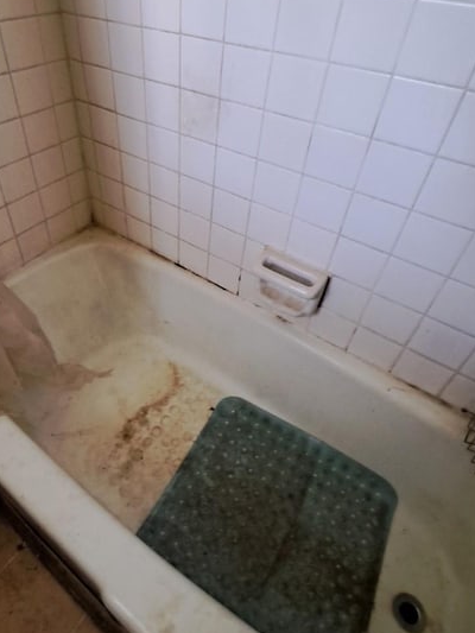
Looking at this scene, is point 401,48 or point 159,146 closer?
point 401,48

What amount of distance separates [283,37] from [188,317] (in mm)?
862

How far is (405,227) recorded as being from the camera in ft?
2.85

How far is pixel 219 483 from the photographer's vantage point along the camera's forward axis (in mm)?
1200

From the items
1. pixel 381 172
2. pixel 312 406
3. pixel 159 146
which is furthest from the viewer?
pixel 312 406

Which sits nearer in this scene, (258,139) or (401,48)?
(401,48)

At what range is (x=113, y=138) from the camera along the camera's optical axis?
112cm

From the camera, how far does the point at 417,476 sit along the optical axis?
1163mm

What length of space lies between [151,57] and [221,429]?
41.8 inches

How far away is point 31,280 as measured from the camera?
1.19 meters

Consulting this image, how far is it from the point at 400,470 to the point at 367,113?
90 centimetres

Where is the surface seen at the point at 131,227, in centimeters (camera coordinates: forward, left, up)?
(132, 37, 31)

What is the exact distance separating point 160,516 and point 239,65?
1.13m

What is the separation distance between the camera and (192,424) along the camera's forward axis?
1312 millimetres

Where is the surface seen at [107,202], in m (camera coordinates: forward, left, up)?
(1.30, 0.45, 0.39)

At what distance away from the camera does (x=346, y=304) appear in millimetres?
1062

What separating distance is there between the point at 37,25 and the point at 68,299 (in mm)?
805

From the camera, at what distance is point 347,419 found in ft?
3.98

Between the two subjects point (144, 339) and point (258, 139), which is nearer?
point (258, 139)

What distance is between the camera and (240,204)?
3.43 ft

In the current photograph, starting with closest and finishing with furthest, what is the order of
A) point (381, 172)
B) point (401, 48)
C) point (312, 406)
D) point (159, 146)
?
point (401, 48), point (381, 172), point (159, 146), point (312, 406)

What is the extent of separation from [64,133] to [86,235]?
13.9 inches

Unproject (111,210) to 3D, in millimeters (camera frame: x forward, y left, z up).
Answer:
(1320, 440, 368)
